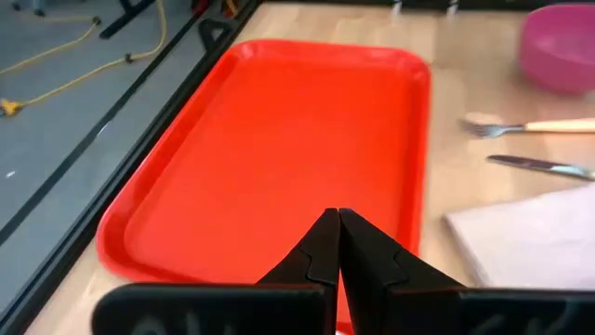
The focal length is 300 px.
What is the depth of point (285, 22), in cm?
63.3
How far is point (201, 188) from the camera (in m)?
0.39
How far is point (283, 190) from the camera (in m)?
0.38
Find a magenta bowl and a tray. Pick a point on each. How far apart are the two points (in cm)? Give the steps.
Magenta bowl: at (571, 74), depth ≈ 38.4 cm
Tray: at (292, 140), depth ≈ 42.6 cm
Gap in the image plane ≈ 36.9 cm
Depth gap = 42.6 − 38.4 = 4.2 cm
Total distance = √(gap in the image plane² + depth gap²) = √(36.9² + 4.2²) = 37.1 cm
